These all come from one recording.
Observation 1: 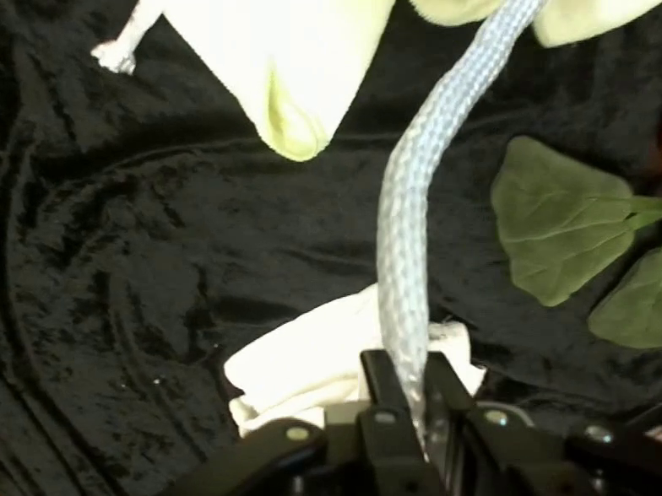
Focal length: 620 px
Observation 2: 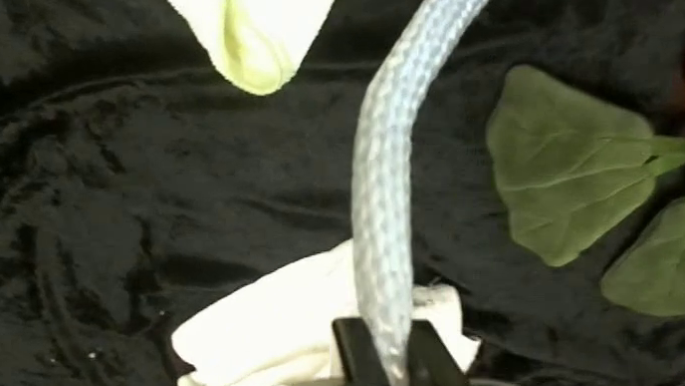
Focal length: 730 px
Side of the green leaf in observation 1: right.
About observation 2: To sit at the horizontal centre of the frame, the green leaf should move left.
